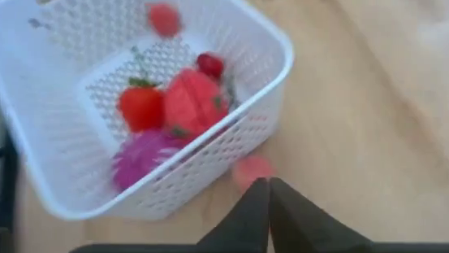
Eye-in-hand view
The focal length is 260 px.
### Ranking the objects by how close they appear to the image's bottom edge, closest first, does the red fruit at pixel (209, 62) rank above the pink bumpy toy fruit at pixel (152, 146)?
No

### Suppose you stand behind the camera facing the same way. Which shoulder, left or right, is the pink bumpy toy fruit at pixel (152, 146) closer to?
Left

### If you push the red fruit at pixel (209, 62) sideways from its right side, as seen from the camera, does it move toward the gripper or away from the gripper?
Away from the gripper

### Suppose you trimmed away the left half of the picture. Would most of the pink bumpy toy fruit at pixel (152, 146) remain?
No

### Turn the image upside down: which of the pink bumpy toy fruit at pixel (152, 146) or the red fruit at pixel (209, 62) would now appear higher?
The pink bumpy toy fruit

